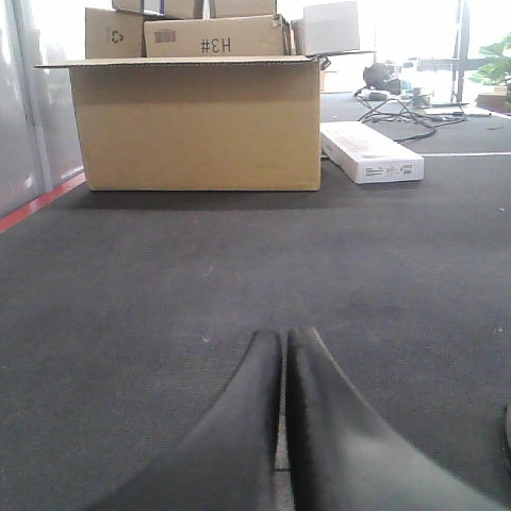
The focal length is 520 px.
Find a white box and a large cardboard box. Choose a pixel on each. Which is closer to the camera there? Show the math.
White box: at (326, 31), depth ~ 85.3 cm
Large cardboard box: at (210, 122), depth ~ 97.8 cm
Compare the depths: 85.3 < 97.8
Answer: white box
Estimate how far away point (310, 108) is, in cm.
95.7
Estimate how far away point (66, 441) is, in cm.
37.4
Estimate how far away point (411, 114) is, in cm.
210.2
